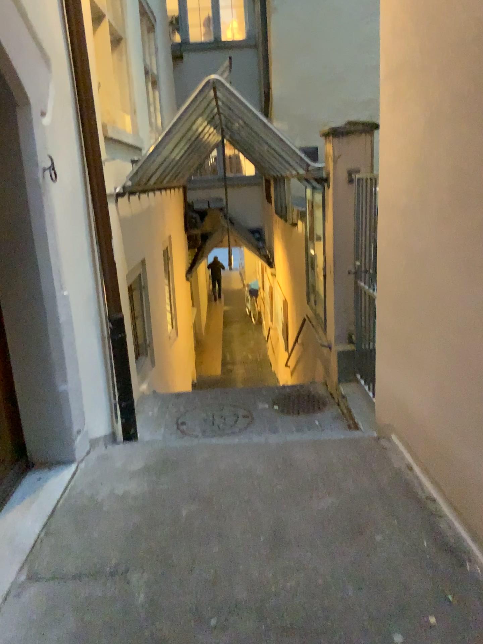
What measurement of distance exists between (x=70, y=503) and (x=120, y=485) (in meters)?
0.24

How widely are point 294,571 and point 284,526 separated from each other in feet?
0.90

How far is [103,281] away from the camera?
3.66 meters

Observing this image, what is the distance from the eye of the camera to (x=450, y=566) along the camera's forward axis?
1.92 m

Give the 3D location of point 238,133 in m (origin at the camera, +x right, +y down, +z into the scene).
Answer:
(-0.01, -1.57, 4.60)

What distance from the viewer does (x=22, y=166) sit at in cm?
246

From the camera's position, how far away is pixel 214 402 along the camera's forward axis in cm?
485

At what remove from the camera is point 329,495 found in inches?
94.0

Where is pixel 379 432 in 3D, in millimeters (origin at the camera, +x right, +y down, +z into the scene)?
(840, 709, 3211)

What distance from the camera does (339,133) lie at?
419 cm

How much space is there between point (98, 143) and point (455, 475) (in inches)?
110

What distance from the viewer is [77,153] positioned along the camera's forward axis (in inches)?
128

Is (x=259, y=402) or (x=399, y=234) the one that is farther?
(x=259, y=402)

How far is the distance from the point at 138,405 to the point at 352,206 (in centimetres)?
249

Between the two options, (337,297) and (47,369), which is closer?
(47,369)

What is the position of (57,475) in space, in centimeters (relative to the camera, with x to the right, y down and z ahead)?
(-91, 80, 267)

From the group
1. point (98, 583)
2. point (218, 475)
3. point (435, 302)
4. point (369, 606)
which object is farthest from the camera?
point (218, 475)

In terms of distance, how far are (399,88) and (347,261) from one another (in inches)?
79.3

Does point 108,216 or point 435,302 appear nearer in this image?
point 435,302

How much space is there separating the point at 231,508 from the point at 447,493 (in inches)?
35.8

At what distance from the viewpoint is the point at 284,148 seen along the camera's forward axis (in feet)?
15.4

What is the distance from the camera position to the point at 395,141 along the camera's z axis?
2582mm

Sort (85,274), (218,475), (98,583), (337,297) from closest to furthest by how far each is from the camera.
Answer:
1. (98,583)
2. (218,475)
3. (85,274)
4. (337,297)
